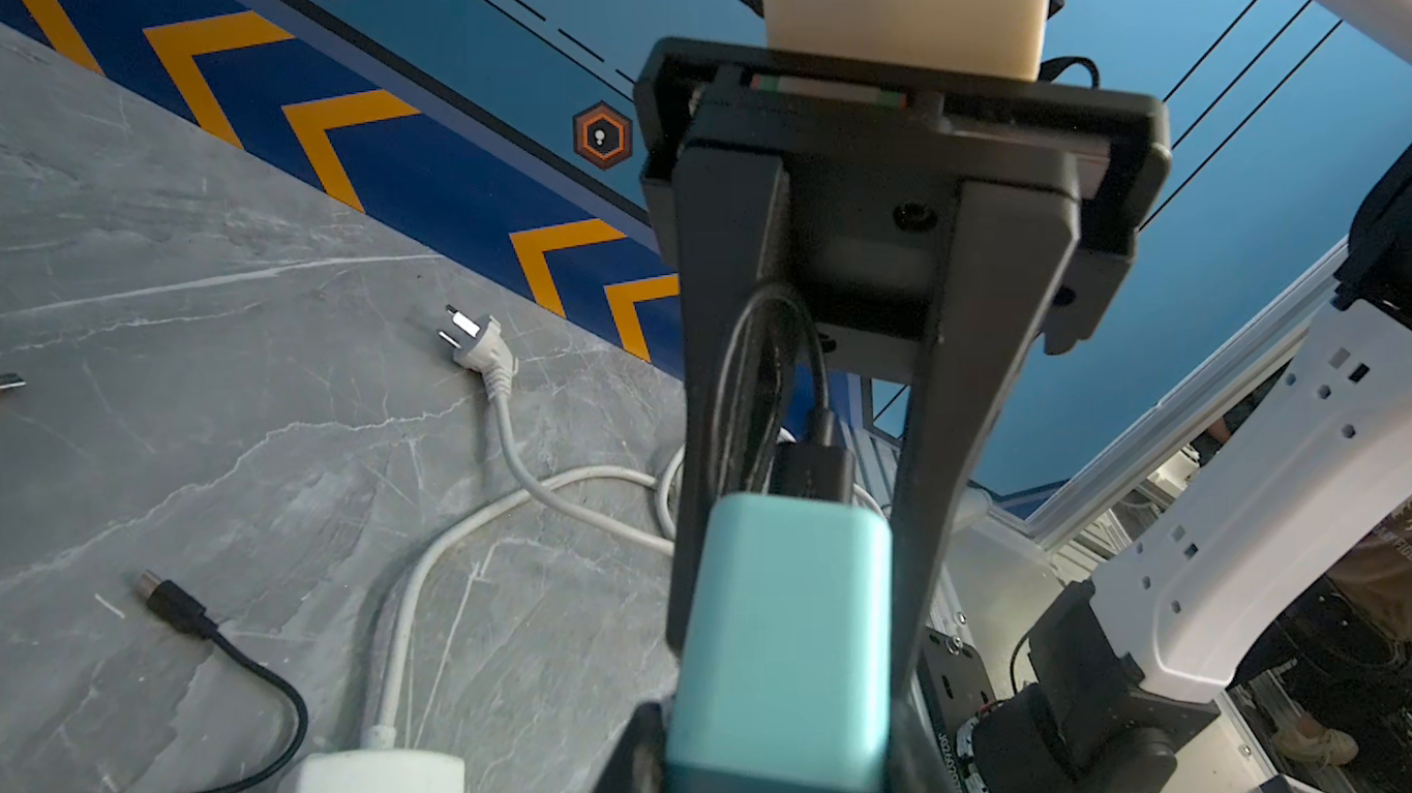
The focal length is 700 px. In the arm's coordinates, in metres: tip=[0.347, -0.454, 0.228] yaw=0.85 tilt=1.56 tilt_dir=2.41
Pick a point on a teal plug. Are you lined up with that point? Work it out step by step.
Teal plug: pixel (780, 702)
Going straight down, the gripper lands at: (777, 736)
Offset right in the image: about -0.008 m
Offset up in the image: about -0.006 m, after correcting for the viewing angle (in raw pixels, the point is above the landing spot)
Image right, in the arm's axes = (cos(yaw), sin(yaw)) = (cos(0.85), sin(0.85)) = (0.660, 0.751)
Image up, in the arm's axes = (-sin(yaw), cos(yaw)) = (-0.751, 0.660)
Move = offset right * image right + offset up * image up = -0.008 * (0.660, 0.751) + (-0.006) * (-0.751, 0.660) = (-0.001, -0.010) m
Goal = tip + move = (0.347, -0.454) + (-0.001, -0.010) = (0.346, -0.464) m
Distance to move = sqrt((-0.001)^2 + (-0.010)^2) = 0.010 m
Lined up (within 0.02 m)? 0.010 < 0.02, so yes
